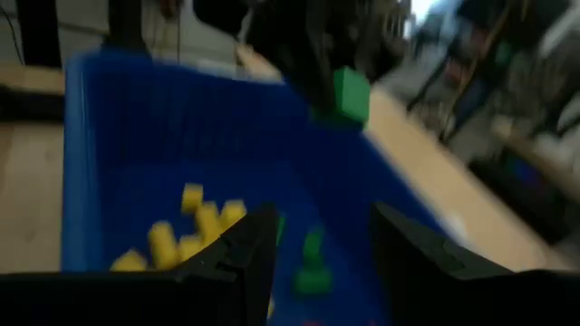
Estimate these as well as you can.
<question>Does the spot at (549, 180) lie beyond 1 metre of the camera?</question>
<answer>yep</answer>
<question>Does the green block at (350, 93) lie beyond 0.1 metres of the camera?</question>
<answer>yep</answer>
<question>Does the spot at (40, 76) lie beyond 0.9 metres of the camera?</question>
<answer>nope</answer>
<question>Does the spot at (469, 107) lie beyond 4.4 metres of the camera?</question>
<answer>nope</answer>
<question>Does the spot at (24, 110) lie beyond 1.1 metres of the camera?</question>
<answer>nope</answer>
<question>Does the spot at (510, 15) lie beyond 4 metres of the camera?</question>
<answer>nope</answer>
